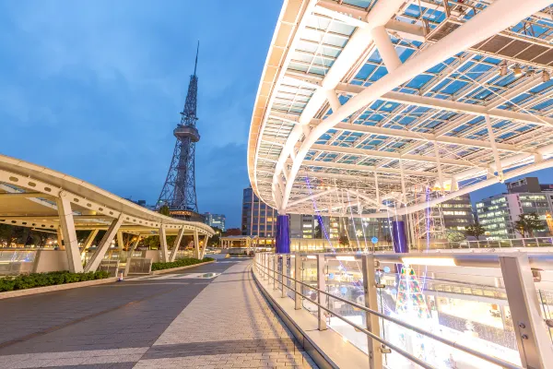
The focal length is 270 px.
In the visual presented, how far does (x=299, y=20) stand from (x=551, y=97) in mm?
13991

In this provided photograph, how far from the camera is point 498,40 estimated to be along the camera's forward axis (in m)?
8.74

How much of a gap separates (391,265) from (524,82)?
48.3 feet

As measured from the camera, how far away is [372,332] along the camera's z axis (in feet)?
9.44

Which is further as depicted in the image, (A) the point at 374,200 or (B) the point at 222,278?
(A) the point at 374,200

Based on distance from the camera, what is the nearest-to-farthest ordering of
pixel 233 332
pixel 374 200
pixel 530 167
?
pixel 233 332 → pixel 530 167 → pixel 374 200

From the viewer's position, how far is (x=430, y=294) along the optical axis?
3902 mm

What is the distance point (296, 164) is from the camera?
19.8 metres

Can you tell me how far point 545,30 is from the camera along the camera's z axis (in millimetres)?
9781

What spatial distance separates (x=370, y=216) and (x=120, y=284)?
4168 centimetres

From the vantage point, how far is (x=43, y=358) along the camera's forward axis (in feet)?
13.5

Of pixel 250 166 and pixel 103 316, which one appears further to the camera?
pixel 250 166

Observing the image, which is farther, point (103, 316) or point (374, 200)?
point (374, 200)

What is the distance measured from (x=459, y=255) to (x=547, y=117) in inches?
762

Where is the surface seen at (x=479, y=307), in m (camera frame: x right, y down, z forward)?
(2.52, 1.53, 3.40)

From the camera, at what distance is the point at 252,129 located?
1725cm

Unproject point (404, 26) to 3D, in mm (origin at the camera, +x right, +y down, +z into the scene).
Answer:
(4243, -5253, 9102)

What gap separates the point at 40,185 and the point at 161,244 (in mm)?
15011

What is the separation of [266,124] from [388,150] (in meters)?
11.4

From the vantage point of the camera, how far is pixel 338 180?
33875 mm

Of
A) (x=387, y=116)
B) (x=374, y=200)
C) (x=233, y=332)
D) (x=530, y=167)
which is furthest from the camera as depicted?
(x=374, y=200)

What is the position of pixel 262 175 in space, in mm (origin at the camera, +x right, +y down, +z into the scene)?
(-1579, -968, 30266)

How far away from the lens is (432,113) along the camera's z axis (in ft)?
50.3
